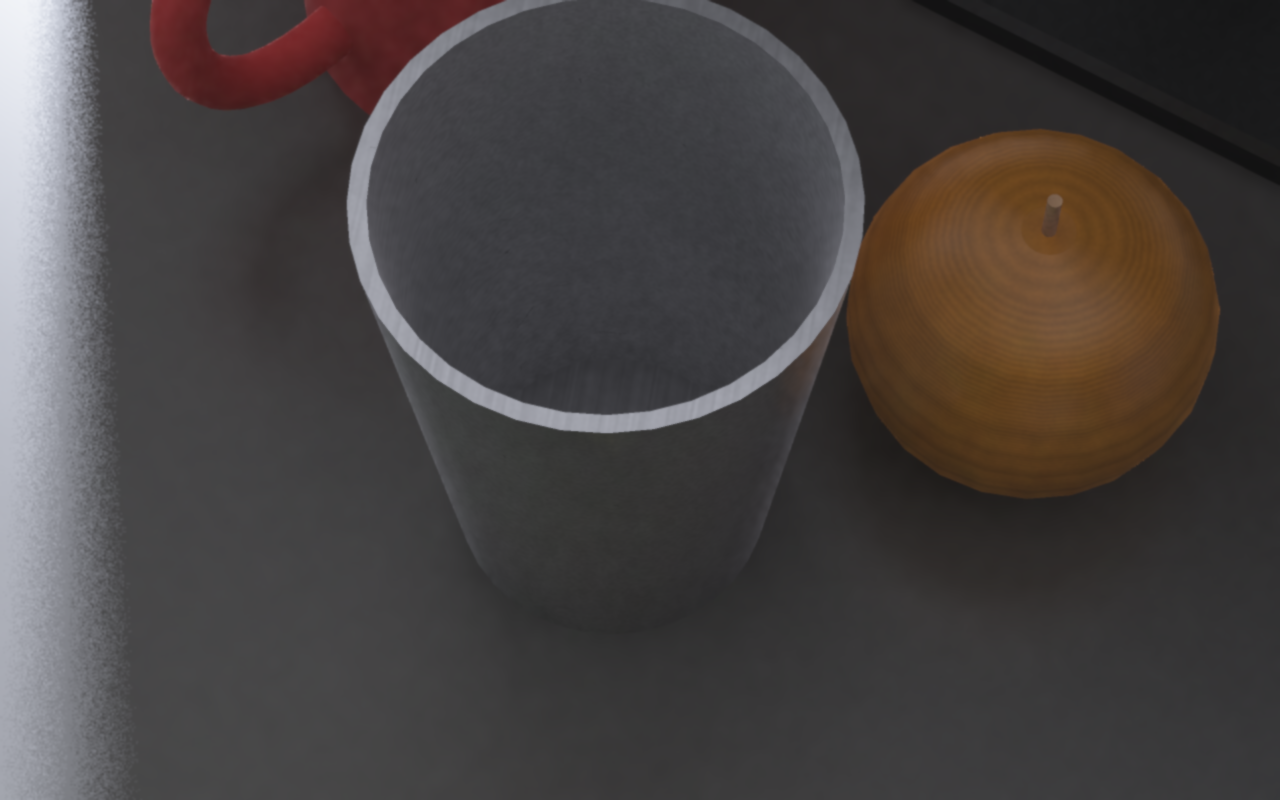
Depth of the spot at pixel 642,194 from the viewer (m)?
Answer: 0.605
Could you work out the distance between the cup at 607,288 and the spot at pixel 529,592 (m)?
Answer: 0.056
How far is it from the spot at pixel 172,742 over to the spot at pixel 890,741 (m)?
Answer: 0.126
What is the direct line distance between the spot at pixel 26,7 and the spot at pixel 1243,37 (m)?
Answer: 0.234
Can you estimate how far the spot at pixel 883,51 is from the spot at pixel 642,194 (m)?
Answer: 0.096
How far back from the lens is the cup at 607,288 (m)?
Answer: 0.629
Distance of the spot at pixel 529,592 from the lens (m)?
Answer: 0.617
How far into the scene is the spot at pixel 172,742, counting from the camera (m)?
Answer: 0.619
